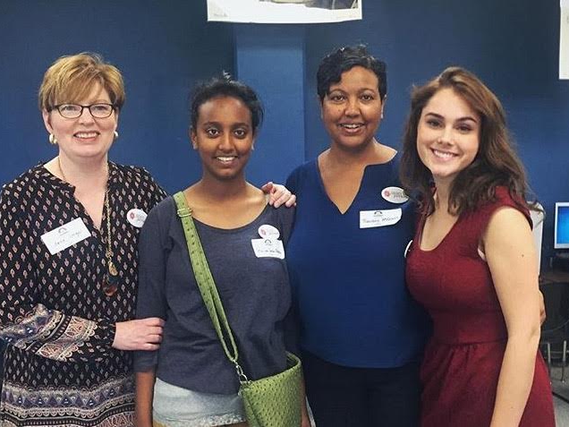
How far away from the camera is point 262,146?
3533mm

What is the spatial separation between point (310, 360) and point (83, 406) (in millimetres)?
623

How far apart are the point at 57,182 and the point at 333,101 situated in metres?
0.77

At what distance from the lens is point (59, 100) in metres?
1.46

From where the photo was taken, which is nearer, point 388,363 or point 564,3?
point 388,363

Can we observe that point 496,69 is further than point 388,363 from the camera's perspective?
Yes

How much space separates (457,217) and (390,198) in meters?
0.23

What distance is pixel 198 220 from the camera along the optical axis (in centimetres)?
149

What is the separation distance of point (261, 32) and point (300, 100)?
0.46 meters

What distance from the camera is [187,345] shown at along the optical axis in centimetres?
145

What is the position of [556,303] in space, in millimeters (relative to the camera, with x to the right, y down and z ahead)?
(1841, 611, 4008)

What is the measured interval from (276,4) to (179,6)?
832 millimetres

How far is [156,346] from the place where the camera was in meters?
1.47

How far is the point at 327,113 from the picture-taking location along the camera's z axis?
5.41ft

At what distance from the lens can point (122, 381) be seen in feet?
5.10

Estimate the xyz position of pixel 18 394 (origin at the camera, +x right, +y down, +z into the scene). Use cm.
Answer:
(-68, 46, 148)

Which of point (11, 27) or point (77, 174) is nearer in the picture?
point (77, 174)

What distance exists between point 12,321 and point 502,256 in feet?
3.83

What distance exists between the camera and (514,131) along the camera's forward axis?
4342 millimetres

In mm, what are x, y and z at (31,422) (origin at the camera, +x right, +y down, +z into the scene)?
(-645, 534, 1473)

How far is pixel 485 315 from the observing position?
1.41 m
